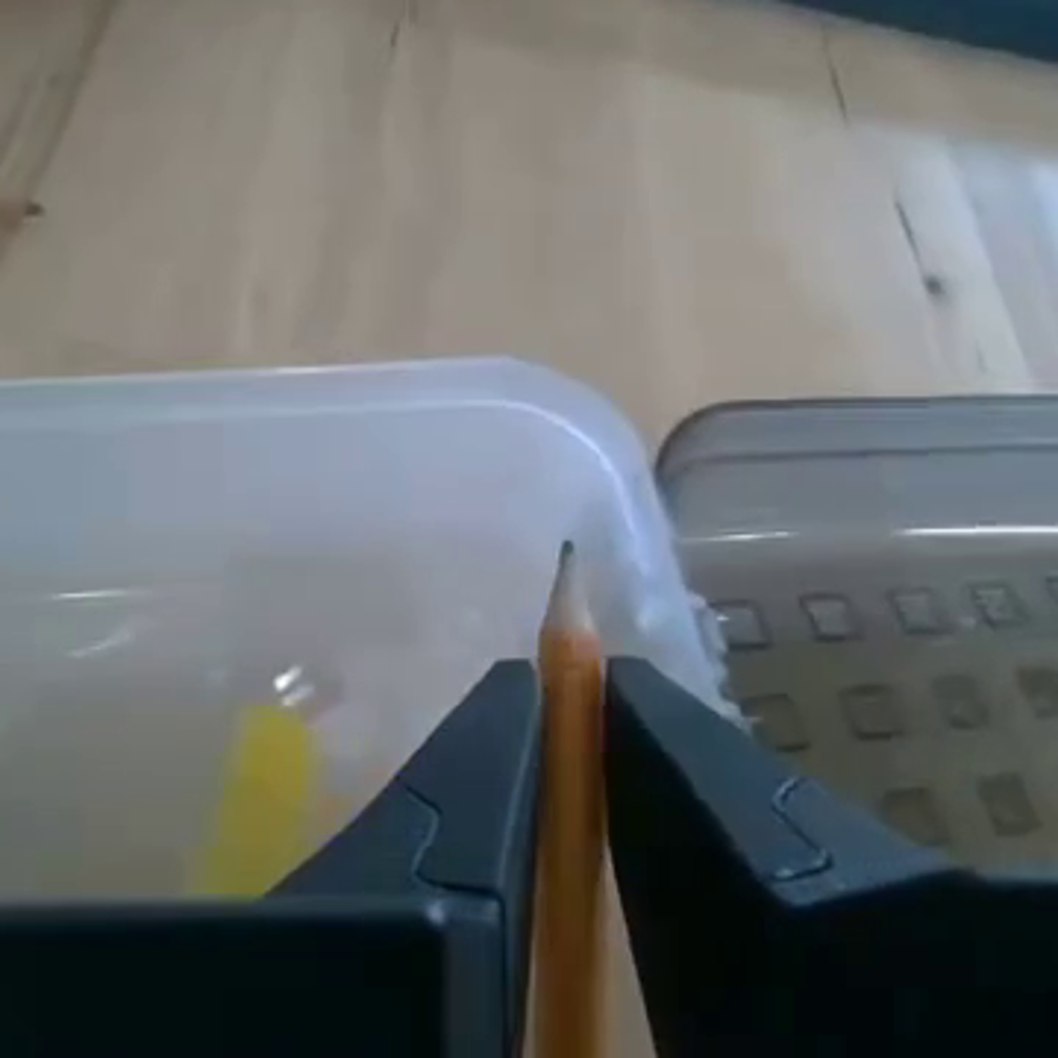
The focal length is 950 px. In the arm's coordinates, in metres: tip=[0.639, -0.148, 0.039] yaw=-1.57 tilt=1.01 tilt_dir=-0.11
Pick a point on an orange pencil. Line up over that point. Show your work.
Orange pencil: at (562, 739)
Going straight down, the gripper lands at: (510, 790)
Offset right in the image: about -0.003 m
Offset up in the image: about -0.010 m, after correcting for the viewing angle (in raw pixels, the point is above the landing spot)
Image right, in the arm's axes = (cos(yaw), sin(yaw)) = (cos(-1.57), sin(-1.57)) = (0.001, -1.000)
Image up, in the arm's axes = (-sin(yaw), cos(yaw)) = (1.000, 0.001)
Move = offset right * image right + offset up * image up = -0.003 * (0.001, -1.000) + (-0.010) * (1.000, 0.001) = (-0.010, 0.003) m
New position = tip + move = (0.639, -0.148) + (-0.010, 0.003) = (0.629, -0.145) m
Distance to move = sqrt((-0.010)^2 + 0.003^2) = 0.010 m
Lined up before moving (within 0.02 m)? 0.010 < 0.02, so yes
